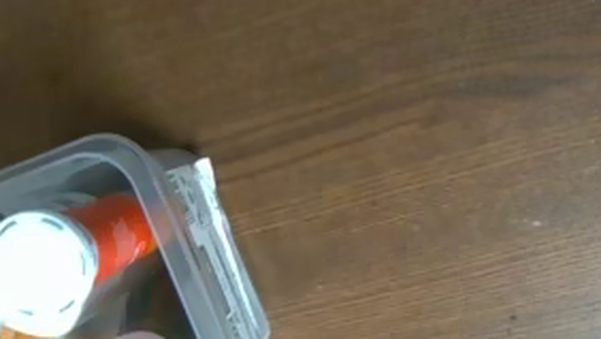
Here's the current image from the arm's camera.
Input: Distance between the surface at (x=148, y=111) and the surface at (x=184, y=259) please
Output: A straight line from the surface at (x=148, y=111) to the surface at (x=184, y=259) would be 116mm long.
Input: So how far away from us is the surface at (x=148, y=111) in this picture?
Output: The camera's distance to the surface at (x=148, y=111) comes out to 346mm.
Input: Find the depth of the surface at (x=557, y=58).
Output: The depth of the surface at (x=557, y=58) is 313mm.
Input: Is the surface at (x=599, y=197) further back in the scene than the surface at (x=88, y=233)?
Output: Yes
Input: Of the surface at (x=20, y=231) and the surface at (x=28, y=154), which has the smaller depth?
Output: Of the surface at (x=20, y=231) and the surface at (x=28, y=154), the camera is closer to the surface at (x=20, y=231).
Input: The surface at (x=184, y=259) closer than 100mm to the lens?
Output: No
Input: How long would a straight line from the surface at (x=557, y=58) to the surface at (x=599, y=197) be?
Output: A string stretched from the surface at (x=557, y=58) to the surface at (x=599, y=197) would measure 67mm.
